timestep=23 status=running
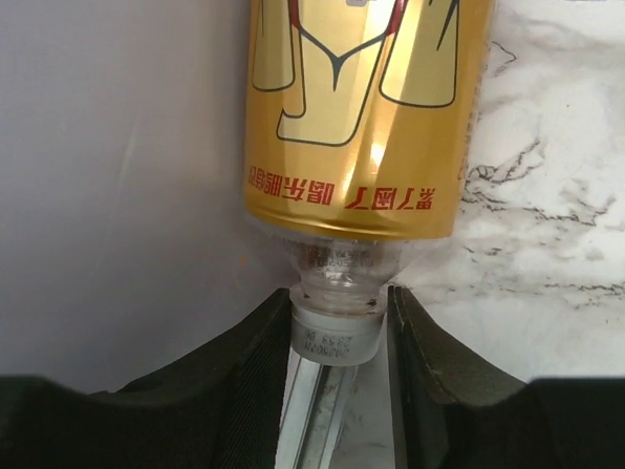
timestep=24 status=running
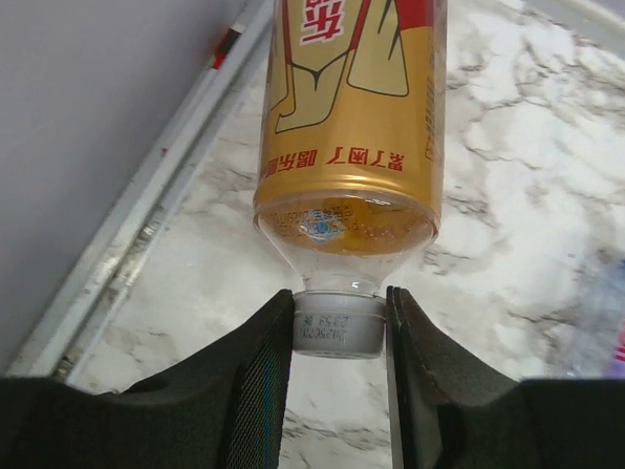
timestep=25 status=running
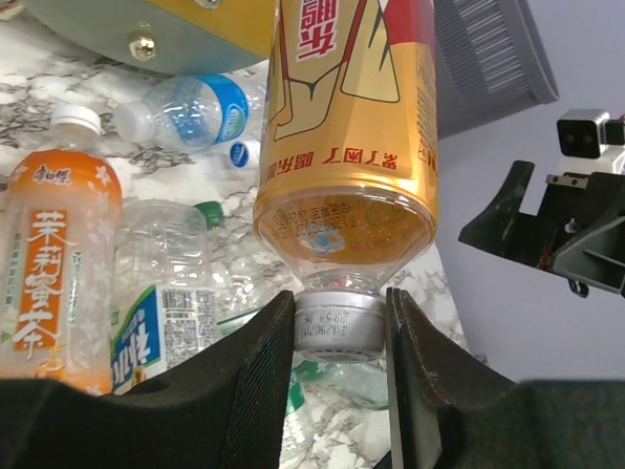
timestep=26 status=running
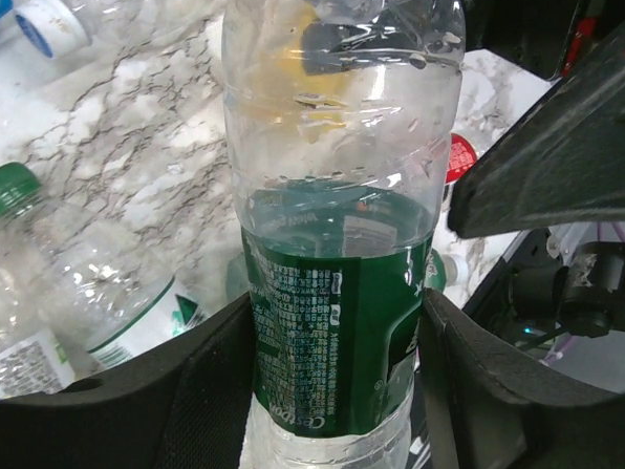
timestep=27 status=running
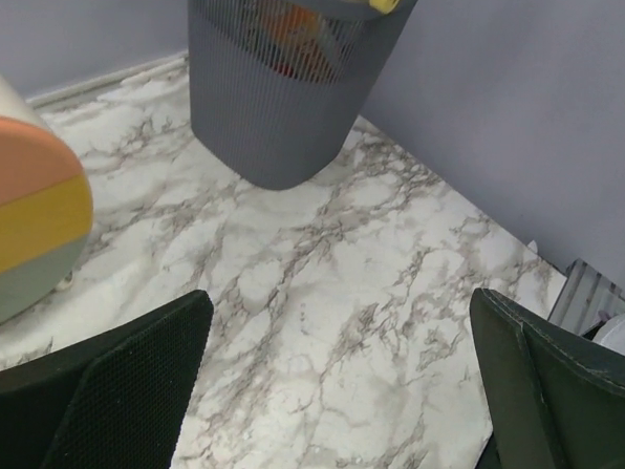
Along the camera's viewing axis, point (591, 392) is 7.0 centimetres out.
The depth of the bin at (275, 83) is 51.6 centimetres.
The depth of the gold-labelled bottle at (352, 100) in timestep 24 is 14.0 centimetres.
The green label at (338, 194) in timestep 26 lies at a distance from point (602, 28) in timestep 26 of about 11.2 centimetres.
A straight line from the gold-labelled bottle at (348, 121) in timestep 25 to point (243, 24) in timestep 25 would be 28.7 centimetres long.
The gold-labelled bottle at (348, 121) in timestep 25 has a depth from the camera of 14.0 centimetres.
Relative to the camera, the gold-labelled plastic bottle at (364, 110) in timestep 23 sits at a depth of 10.8 centimetres.
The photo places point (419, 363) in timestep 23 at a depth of 8.3 centimetres.
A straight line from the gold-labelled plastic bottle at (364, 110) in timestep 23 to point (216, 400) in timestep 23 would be 7.2 centimetres long.
